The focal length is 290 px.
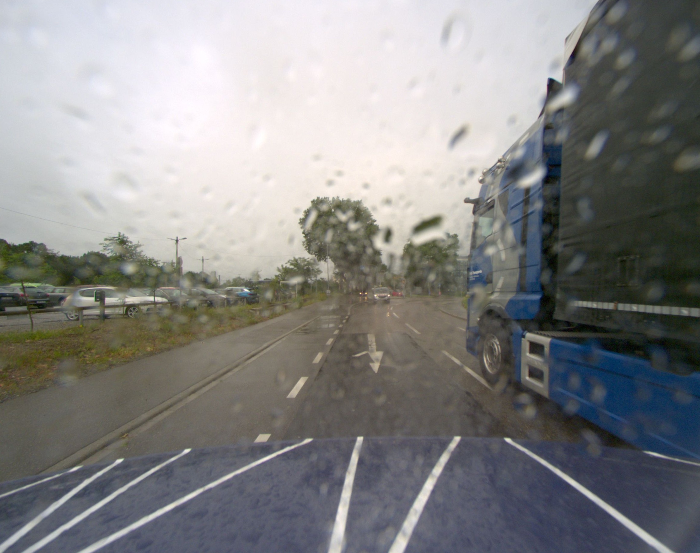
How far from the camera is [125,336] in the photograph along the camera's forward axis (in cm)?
757

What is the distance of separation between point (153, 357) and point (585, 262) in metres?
8.23

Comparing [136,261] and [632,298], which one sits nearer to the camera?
[632,298]

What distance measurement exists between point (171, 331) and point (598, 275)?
10019mm

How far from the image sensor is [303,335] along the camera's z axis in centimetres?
1063

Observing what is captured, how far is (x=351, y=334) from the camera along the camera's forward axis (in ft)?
35.3

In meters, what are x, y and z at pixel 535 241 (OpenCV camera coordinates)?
(2.19, -0.40, 3.33)

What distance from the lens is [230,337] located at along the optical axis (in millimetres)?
9755

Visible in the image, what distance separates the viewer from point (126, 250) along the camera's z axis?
9.96 meters

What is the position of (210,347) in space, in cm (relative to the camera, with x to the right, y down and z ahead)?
(-396, 204, 825)

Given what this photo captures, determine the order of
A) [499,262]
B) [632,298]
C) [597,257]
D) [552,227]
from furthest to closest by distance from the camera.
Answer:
1. [499,262]
2. [552,227]
3. [597,257]
4. [632,298]

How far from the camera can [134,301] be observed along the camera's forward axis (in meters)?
12.7

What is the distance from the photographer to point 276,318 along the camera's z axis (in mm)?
16003

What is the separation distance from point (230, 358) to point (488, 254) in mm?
6125

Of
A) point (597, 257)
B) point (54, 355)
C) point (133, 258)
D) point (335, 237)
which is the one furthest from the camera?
point (335, 237)

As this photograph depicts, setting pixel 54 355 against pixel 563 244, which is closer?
pixel 563 244

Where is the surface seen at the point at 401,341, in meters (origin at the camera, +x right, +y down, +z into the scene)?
(1.46, 1.85, 8.02)

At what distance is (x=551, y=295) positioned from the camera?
301 centimetres

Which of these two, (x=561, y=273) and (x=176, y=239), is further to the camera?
(x=176, y=239)

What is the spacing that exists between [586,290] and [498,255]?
1.76m

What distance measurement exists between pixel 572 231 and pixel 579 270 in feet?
1.32

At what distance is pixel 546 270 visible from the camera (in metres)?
3.09

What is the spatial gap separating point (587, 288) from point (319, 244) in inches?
2831
